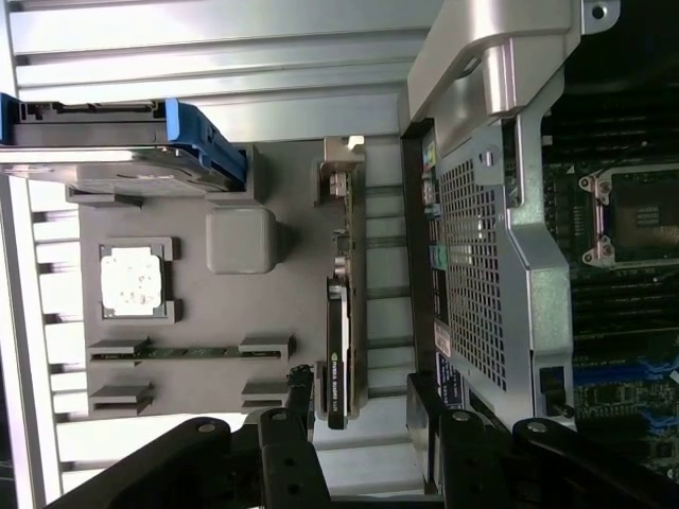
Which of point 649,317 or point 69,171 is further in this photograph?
point 649,317

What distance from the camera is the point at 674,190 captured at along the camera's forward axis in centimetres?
30.8

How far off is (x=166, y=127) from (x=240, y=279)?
0.169 meters

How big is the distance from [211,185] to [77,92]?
0.542 feet

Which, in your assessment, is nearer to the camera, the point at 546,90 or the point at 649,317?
the point at 546,90

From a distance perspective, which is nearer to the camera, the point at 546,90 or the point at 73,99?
the point at 546,90

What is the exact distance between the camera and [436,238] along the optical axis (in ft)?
0.959

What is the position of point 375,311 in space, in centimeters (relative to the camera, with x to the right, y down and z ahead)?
(2.9, 4.1, 33.1)

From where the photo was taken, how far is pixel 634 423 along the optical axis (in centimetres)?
31.8

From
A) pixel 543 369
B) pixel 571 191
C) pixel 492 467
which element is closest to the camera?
pixel 492 467

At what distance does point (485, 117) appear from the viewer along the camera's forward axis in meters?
0.177

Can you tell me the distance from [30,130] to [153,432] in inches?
9.96

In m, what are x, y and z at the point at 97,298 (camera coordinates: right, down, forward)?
(-0.184, 0.030, 0.317)

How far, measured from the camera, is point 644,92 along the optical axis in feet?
0.996

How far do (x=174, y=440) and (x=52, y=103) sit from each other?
0.494ft

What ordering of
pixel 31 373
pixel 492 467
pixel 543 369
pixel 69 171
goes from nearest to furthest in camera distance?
pixel 492 467 → pixel 543 369 → pixel 69 171 → pixel 31 373

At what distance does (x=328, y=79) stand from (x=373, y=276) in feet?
0.515

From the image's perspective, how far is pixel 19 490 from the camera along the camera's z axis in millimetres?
334

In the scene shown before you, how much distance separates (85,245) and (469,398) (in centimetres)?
31.0

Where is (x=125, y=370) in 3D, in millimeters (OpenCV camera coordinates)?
(-165, 86, 321)

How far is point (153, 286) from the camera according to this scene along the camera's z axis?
30.5 centimetres

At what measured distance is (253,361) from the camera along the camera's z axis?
30.0cm

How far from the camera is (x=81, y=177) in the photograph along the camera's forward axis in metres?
0.211
